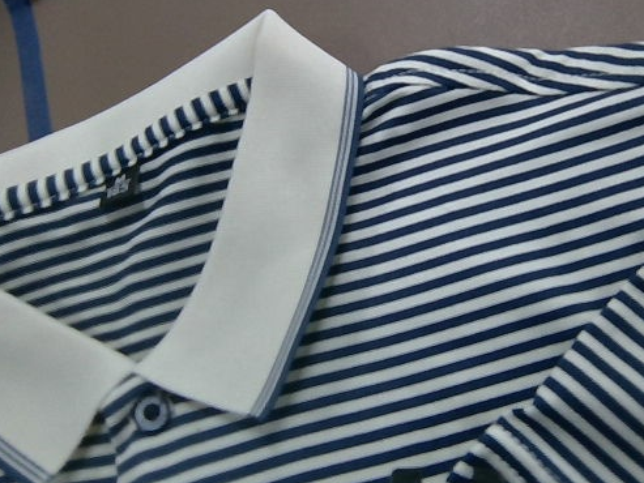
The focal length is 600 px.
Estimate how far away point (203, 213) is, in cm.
20.3
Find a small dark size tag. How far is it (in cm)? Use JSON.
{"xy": [122, 187], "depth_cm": 20.7}
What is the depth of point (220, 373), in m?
0.180
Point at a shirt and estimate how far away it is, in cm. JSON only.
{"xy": [290, 273], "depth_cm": 18.7}
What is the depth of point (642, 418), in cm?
15.7
